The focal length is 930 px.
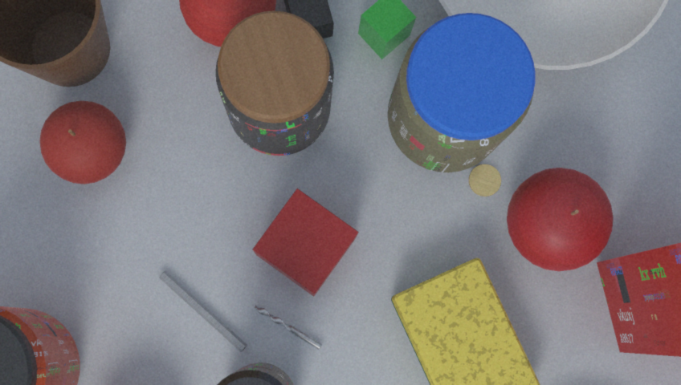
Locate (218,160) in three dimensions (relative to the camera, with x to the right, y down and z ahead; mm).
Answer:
(-92, -25, 702)

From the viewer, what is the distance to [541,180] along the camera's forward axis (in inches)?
25.62

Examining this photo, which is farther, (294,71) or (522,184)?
(522,184)

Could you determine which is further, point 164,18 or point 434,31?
point 164,18

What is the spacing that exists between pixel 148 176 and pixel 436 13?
0.26 m

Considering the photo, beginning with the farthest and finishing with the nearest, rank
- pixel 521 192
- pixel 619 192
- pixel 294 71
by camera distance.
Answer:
pixel 619 192 > pixel 521 192 > pixel 294 71

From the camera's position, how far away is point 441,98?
58.9 cm

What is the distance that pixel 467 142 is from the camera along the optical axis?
60.3 centimetres

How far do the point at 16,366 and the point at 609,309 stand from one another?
0.42 meters

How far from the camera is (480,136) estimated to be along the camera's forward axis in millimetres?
590

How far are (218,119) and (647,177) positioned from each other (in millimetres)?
333

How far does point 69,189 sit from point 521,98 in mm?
341

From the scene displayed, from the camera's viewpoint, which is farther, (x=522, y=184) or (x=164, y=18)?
(x=164, y=18)

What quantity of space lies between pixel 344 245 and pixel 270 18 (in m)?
0.16

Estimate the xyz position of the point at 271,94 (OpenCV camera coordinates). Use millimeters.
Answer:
(-44, -63, 591)

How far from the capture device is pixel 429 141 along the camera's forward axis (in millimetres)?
620

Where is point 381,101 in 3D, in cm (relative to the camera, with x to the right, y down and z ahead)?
(3.2, -7.0, 71.3)

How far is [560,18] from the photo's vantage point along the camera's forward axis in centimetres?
72.3

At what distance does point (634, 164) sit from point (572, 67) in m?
0.10

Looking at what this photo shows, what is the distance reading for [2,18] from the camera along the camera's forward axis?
658 mm

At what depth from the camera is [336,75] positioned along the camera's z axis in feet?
2.35

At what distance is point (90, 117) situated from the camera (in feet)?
2.13

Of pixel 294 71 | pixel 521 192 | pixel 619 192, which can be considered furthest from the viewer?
pixel 619 192
